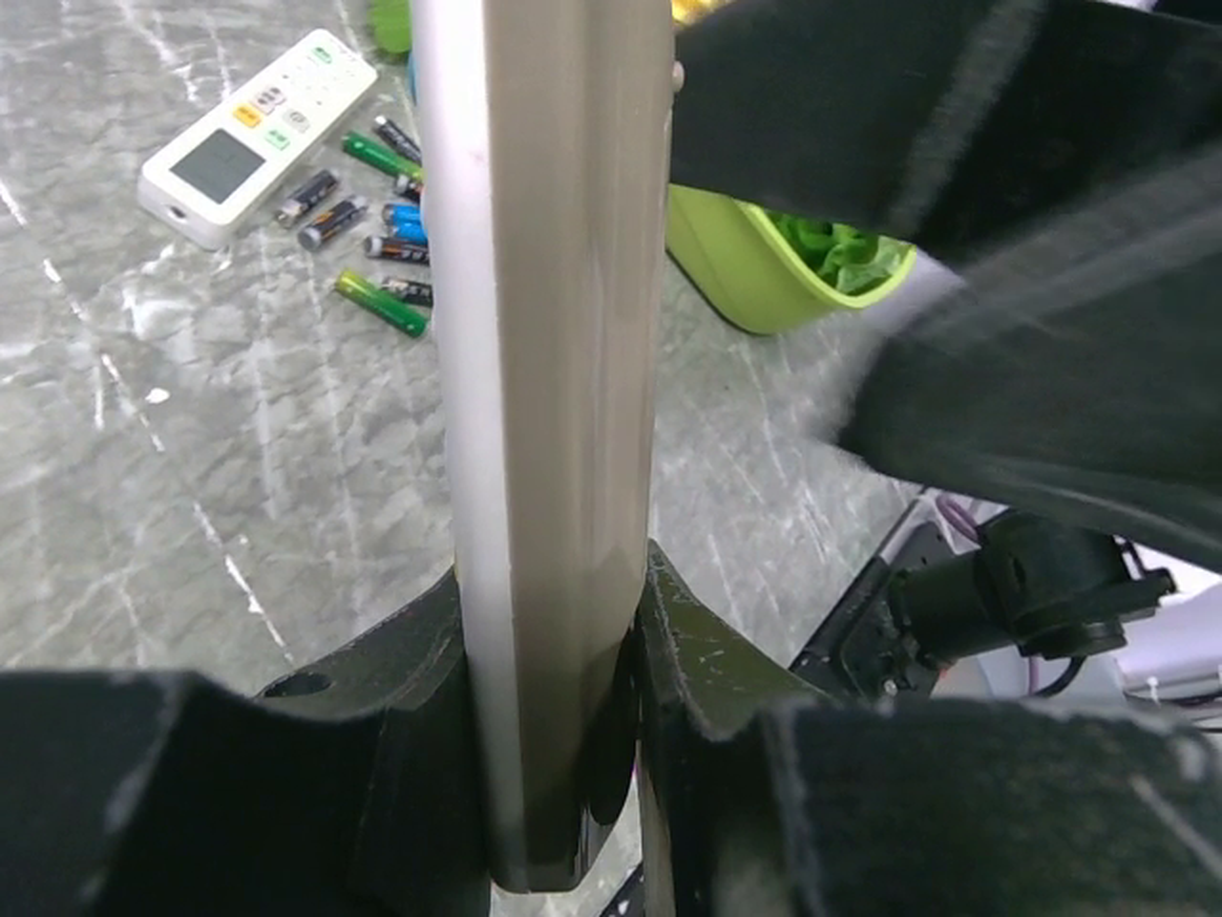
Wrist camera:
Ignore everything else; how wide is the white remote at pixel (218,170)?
Roughly 3.7 cm.
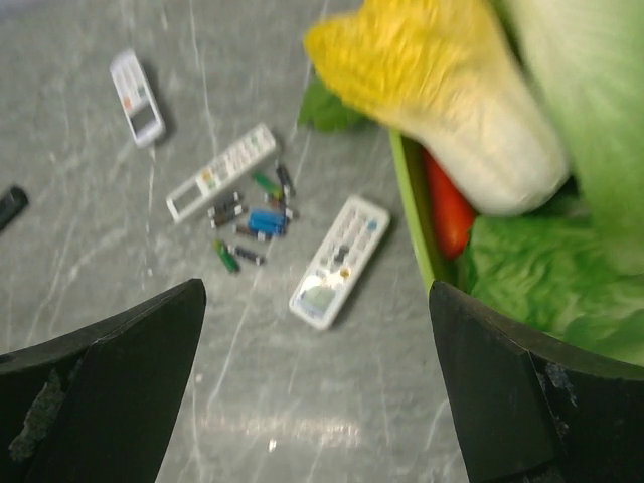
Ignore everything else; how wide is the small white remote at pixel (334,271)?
Roughly 4.9 cm.
